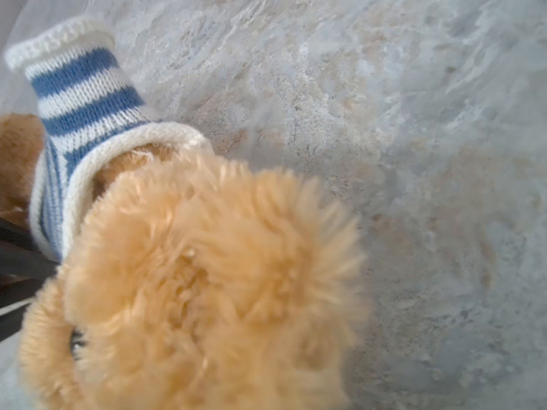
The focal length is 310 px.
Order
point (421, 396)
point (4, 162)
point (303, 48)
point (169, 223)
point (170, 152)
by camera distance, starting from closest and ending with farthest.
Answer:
1. point (169, 223)
2. point (170, 152)
3. point (421, 396)
4. point (4, 162)
5. point (303, 48)

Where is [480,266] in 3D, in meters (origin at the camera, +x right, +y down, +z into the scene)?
(0.096, 0.029, 0.172)

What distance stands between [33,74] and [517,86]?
0.795ft

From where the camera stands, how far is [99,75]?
5.10 inches

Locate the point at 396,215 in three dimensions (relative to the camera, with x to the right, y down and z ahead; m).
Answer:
(0.066, 0.007, 0.192)

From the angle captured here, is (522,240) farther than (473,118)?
No

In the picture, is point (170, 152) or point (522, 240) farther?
point (522, 240)

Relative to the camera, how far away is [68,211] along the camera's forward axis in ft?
0.389

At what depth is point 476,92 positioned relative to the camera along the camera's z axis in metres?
0.208

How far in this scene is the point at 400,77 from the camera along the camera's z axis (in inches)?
8.91

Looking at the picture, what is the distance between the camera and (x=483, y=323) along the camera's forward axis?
162mm

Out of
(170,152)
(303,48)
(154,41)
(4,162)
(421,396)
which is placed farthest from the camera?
(154,41)

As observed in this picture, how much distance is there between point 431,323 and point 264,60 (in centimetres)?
21.5

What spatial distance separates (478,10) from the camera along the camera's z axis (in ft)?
0.748

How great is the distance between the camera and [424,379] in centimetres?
15.8

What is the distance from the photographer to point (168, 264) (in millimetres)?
72

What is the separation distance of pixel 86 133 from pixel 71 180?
21 millimetres

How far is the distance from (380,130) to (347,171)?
31 mm

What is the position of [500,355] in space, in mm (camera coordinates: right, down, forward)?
(97, 63, 155)

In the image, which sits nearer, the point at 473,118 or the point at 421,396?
the point at 421,396

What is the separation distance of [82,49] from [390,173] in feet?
0.573

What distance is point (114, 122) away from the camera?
0.126m

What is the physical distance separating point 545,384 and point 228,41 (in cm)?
30.1
